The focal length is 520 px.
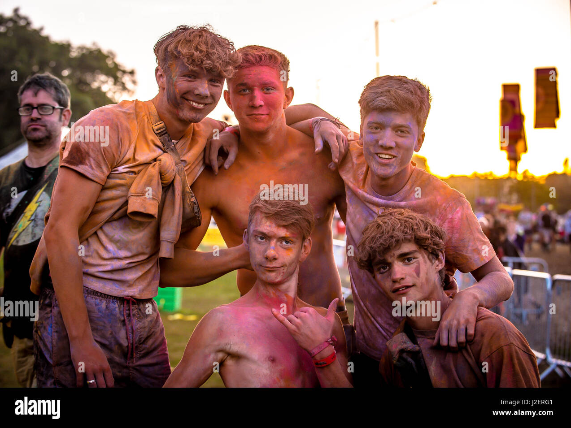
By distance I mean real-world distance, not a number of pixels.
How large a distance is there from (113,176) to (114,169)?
1.6 inches

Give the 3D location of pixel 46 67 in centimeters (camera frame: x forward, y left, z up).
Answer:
(3099, 1432, 881)

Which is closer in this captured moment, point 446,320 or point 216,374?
point 446,320

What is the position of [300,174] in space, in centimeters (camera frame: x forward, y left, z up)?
(365, -11, 28)

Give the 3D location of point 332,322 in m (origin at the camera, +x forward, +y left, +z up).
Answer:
(2.71, -0.25, -0.57)

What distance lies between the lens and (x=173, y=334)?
939 centimetres

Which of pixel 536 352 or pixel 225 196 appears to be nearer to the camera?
pixel 225 196

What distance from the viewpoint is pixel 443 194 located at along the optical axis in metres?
3.04

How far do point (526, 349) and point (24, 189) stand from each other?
3995mm

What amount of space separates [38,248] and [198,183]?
1.07m

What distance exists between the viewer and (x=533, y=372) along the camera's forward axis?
2394mm

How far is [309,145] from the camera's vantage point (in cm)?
376

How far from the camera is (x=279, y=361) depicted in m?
2.71

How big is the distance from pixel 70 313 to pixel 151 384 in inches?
27.8

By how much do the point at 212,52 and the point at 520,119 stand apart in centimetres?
1461

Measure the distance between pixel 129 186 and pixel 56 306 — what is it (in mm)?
789

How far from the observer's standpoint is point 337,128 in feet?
11.6

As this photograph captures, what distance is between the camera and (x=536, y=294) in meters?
8.18

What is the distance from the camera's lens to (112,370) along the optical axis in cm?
292

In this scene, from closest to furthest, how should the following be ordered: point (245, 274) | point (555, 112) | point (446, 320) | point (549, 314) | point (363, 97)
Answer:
point (446, 320) < point (363, 97) < point (245, 274) < point (549, 314) < point (555, 112)

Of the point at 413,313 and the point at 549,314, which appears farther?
the point at 549,314

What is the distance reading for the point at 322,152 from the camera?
368cm

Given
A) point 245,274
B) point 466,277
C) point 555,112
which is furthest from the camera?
point 555,112
